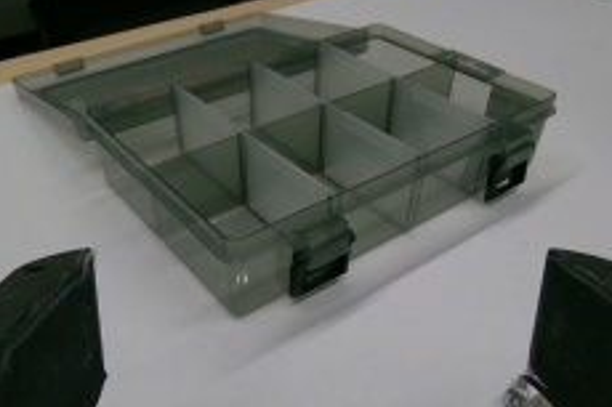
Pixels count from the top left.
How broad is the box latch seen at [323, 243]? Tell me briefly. Approximately 3.0 cm.
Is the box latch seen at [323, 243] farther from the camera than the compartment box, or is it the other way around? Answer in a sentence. The compartment box sits farther back.
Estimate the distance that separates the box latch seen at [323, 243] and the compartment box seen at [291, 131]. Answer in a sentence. I'd say 8.0 cm.
